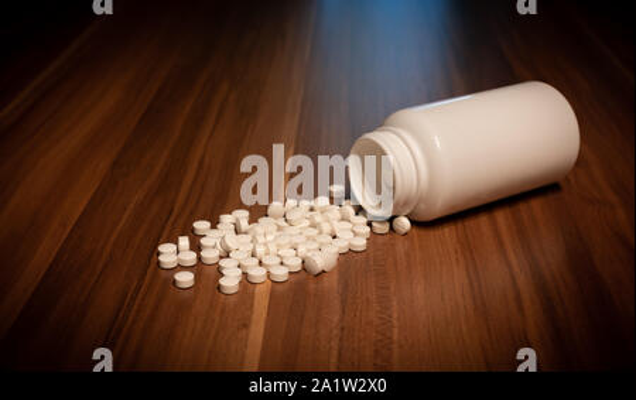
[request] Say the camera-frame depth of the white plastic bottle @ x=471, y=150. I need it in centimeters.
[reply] 43.9
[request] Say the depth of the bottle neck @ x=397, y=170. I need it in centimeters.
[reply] 43.4
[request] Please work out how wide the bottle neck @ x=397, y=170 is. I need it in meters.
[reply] 0.036
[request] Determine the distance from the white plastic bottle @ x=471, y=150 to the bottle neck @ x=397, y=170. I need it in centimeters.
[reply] 3.3
